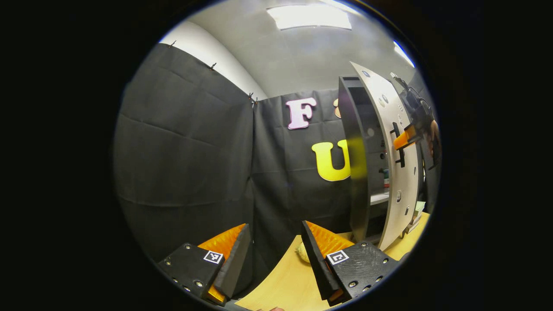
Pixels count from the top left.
the surface at x=254, y=237 → the surface at x=300, y=210 length: 44.3 centimeters
the surface at x=272, y=230 → the surface at x=284, y=189 length: 34.3 centimeters
the surface at x=262, y=189 → the surface at x=292, y=230 length: 36.9 centimeters
the surface at x=313, y=204 camera range: 75.5 centimeters
